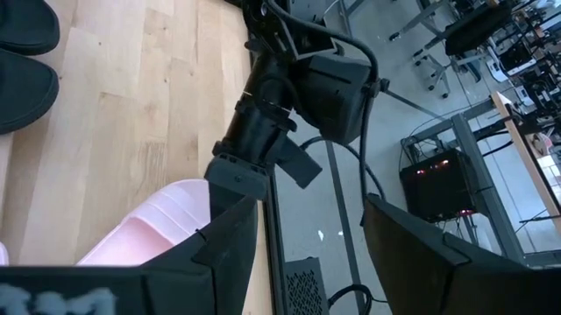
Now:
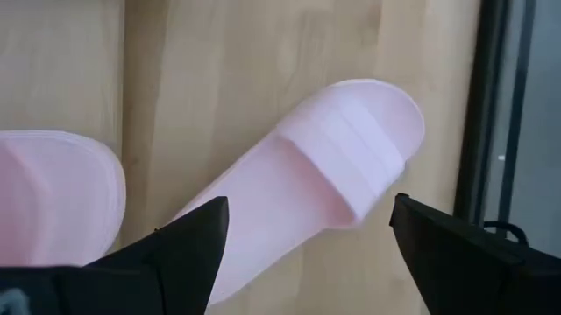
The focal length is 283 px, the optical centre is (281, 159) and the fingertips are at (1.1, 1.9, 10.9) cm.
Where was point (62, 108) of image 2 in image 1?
out of view
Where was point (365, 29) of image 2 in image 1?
[189, 150]
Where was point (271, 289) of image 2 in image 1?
out of view
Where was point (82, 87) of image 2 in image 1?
out of view
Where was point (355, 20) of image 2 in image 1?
[182, 146]
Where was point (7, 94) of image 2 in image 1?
out of view
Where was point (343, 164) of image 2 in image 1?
[177, 230]
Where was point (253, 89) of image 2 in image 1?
[113, 193]
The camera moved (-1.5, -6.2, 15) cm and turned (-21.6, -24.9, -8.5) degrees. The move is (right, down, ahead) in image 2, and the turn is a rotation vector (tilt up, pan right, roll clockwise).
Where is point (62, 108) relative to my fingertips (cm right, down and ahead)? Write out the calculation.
Match in image 1: out of view, so can't triangulate
Estimated depth ≈ 18.0 cm
Right of the camera ≈ -14.1 cm
Down from the camera ≈ -3.3 cm
From the fingertips = (right, down, depth) - fingertips = (-14.1, -3.3, 18.0) - (1.1, 1.9, 10.9) = (-15.2, -5.2, 7.1) cm
Between the fingers? no
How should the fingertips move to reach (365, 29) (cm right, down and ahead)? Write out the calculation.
Match in image 1: (189, 150)
Lens distortion: small
Corrected for the turn = (189, 150) rotated by (21.6, 24.9, 8.5) degrees = (325, 33)
Shift in x = 325 - 365 = -40 px
Pixels from centre = 325 - 281 = 44 px
Depth = (focal length · move right - pixels from centre · move ahead) / shift = (283 · (-1.5) - 44 · 15) / (-40) = (-424.5 - 660) / (-40) = -1084.5 / (-40) = 27.1 cm
Right of the camera = (x - centre x) · depth / focal length = (365 - 281) · 27.1 / 283 = 8.0 cm
Down from the camera = (y - centre y) · depth / focal length = (29 - 159) · 27.1 / 283 = -12.4 cm
From the fingertips = (right, down, depth) - fingertips = (8.0, -12.4, 27.1) - (1.1, 1.9, 10.9) = (6.9, -14.3, 16.2) cm
Between the fingers? no
